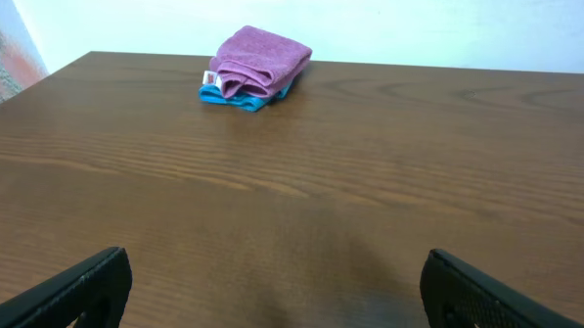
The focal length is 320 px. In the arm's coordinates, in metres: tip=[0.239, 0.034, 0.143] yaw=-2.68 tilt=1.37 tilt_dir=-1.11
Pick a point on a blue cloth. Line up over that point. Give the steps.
Blue cloth: pixel (249, 103)
Going straight down, the gripper lands: below the picture
Offset right in the picture ≈ -0.038 m
Offset up in the picture ≈ 0.359 m
Picture right, in the arm's axes = (cos(yaw), sin(yaw)) = (cos(-2.68), sin(-2.68)) = (-0.895, -0.445)
Picture up, in the arm's axes = (-sin(yaw), cos(yaw)) = (0.445, -0.895)
Move = offset right × picture right + offset up × picture up = -0.038 × (-0.895, -0.445) + 0.359 × (0.445, -0.895) = (0.194, -0.304) m
Target = tip + move = (0.239, 0.034) + (0.194, -0.304) = (0.433, -0.270) m
Length of the move = √(0.194² + (-0.304)²) = 0.361 m
Already lined up (within 0.02 m)? 0.361 ≥ 0.02, so no
